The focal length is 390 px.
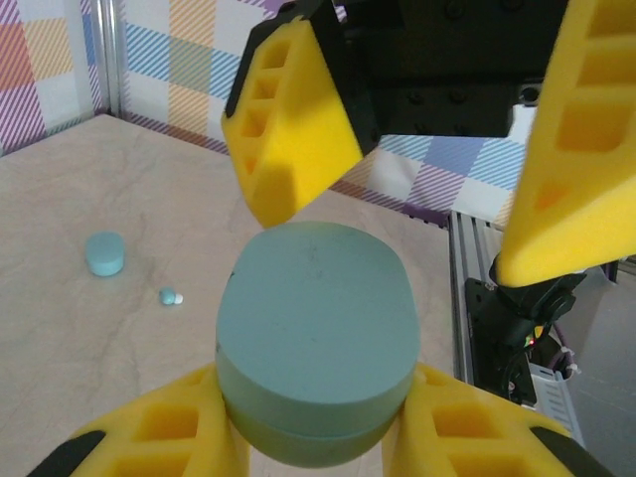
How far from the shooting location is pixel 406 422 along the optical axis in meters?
0.064

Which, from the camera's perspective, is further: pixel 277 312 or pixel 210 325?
pixel 210 325

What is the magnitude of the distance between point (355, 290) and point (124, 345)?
0.383 meters

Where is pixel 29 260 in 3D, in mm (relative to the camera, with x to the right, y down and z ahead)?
(-327, 24, 447)

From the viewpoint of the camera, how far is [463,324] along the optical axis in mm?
524

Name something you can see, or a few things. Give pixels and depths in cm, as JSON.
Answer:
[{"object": "charging case", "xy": [319, 348], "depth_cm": 6.7}]

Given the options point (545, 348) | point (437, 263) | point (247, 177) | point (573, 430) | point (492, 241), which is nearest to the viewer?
point (247, 177)

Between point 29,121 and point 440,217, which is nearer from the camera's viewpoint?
point 29,121

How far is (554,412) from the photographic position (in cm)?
44.6

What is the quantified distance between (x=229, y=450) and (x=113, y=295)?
42.5cm

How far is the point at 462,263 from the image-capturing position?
64.0 cm

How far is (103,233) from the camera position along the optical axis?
47.3 centimetres

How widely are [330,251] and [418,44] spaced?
0.288 ft

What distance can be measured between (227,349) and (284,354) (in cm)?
1.0

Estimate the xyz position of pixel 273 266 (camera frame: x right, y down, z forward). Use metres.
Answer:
(-0.008, 0.006, 0.084)

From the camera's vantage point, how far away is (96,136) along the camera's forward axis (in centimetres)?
69.9

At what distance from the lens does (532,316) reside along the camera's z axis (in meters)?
0.446

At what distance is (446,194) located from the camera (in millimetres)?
766
